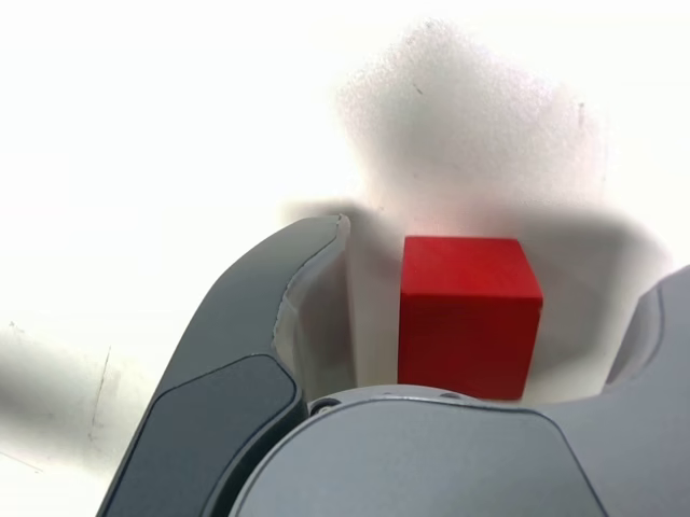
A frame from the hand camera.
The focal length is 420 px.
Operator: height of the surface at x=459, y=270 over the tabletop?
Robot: 24 millimetres.
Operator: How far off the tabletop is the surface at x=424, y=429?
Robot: 103 millimetres.
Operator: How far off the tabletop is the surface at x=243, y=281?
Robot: 67 millimetres.
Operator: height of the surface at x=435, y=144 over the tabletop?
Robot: 0 millimetres.
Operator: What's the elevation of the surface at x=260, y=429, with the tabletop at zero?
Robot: 101 millimetres.
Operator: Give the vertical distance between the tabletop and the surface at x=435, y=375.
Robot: 40 millimetres.
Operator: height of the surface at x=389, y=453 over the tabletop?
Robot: 106 millimetres.
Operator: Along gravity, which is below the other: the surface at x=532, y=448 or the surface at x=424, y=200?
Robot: The surface at x=424, y=200.
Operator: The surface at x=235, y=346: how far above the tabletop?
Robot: 86 millimetres.
